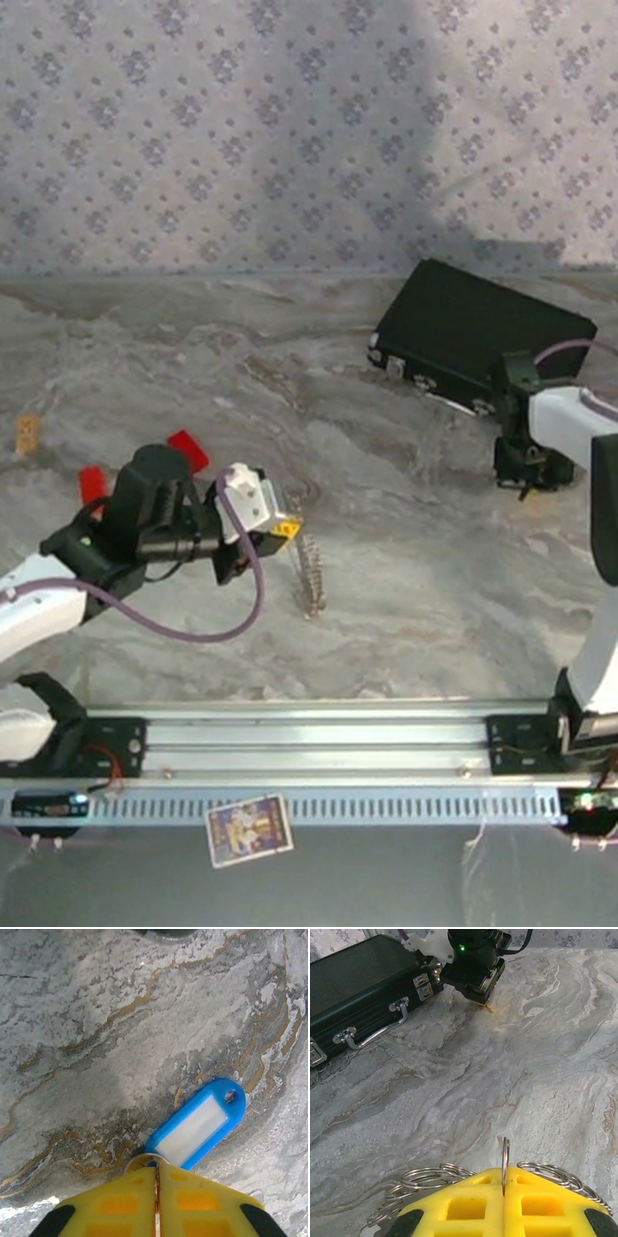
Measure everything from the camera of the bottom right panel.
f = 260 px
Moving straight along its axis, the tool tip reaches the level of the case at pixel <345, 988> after 14 in.
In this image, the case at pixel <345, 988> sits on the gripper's left.
